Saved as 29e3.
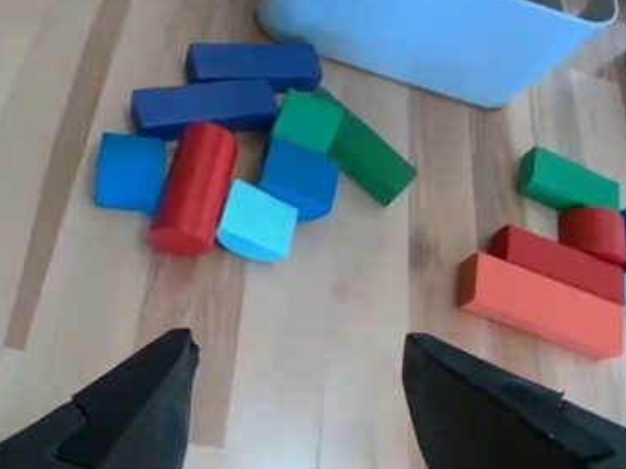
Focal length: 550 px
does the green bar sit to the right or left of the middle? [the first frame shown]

right

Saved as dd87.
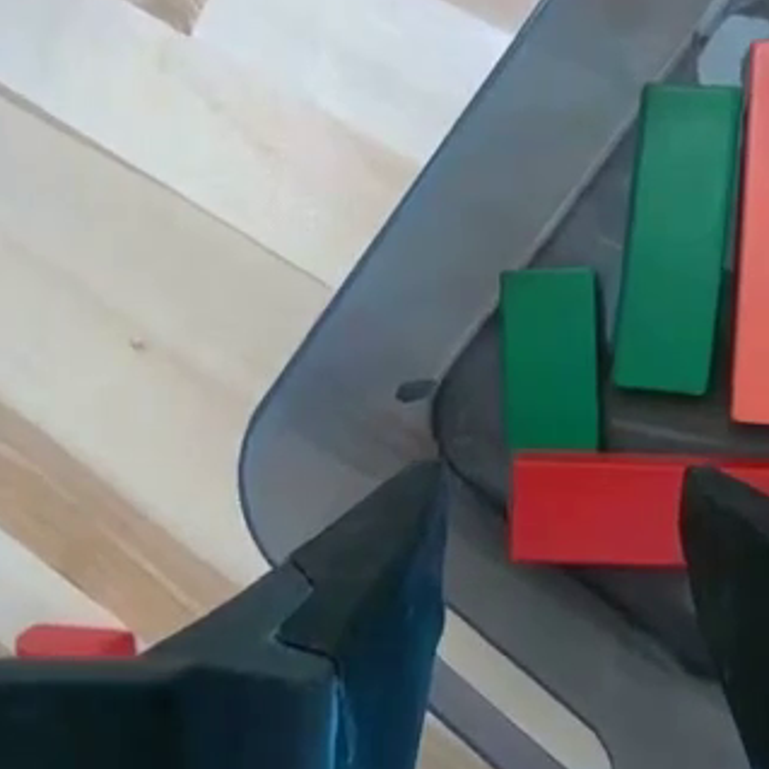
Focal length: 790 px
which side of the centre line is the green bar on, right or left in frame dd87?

right

